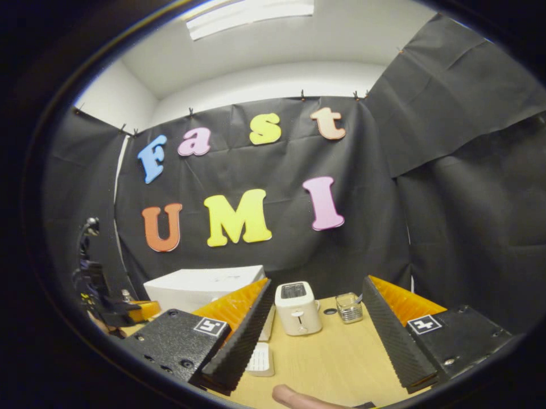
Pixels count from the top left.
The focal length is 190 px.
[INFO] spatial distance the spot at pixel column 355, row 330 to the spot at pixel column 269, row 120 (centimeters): 125.8
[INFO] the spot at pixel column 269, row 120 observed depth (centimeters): 104.0
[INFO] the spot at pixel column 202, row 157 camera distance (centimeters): 103.7
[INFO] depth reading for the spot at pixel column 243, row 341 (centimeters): 7.3
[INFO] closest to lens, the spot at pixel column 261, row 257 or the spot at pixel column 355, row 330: spot at pixel column 355, row 330
